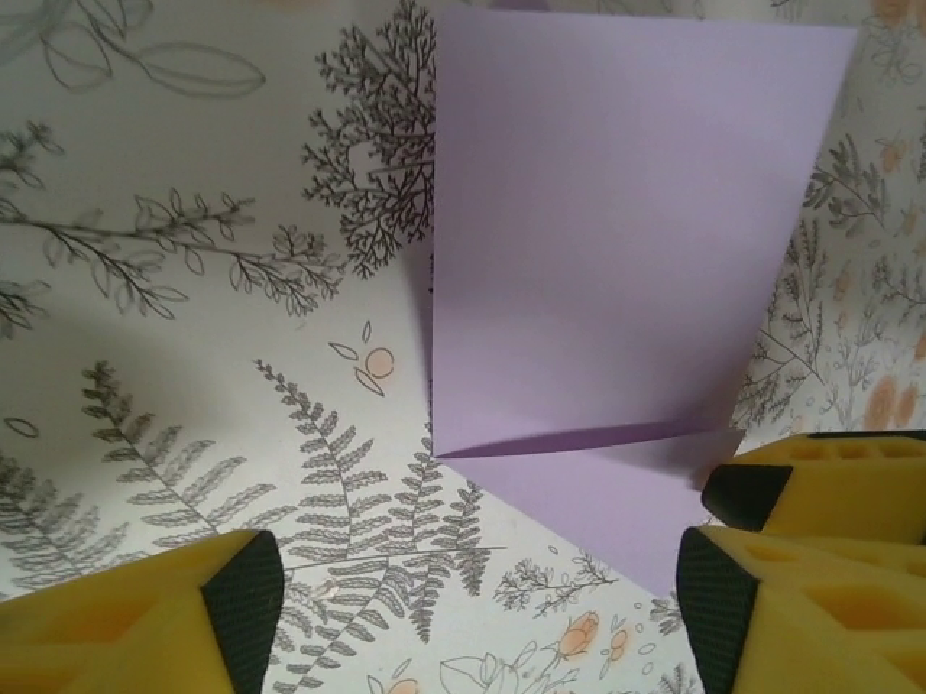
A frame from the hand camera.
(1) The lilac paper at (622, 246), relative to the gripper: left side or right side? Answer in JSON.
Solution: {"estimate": "right"}
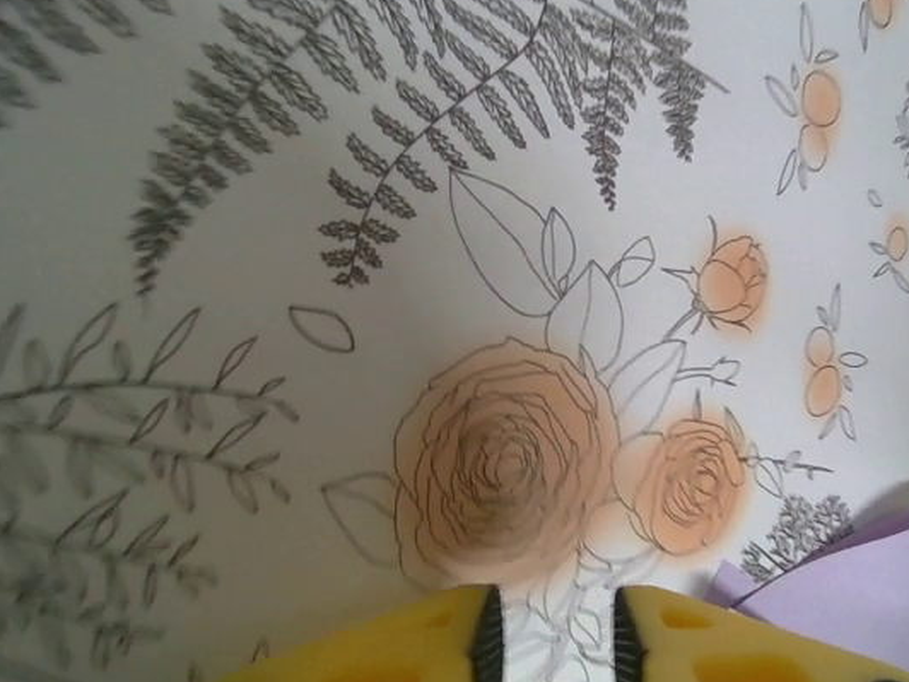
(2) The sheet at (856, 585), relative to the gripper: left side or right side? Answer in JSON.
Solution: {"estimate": "right"}
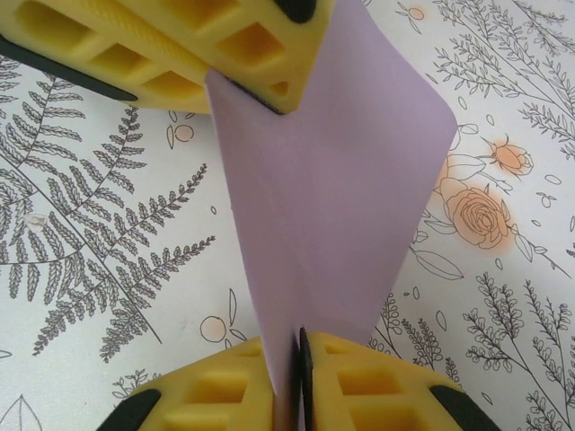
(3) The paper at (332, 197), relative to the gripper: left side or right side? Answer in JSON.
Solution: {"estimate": "right"}
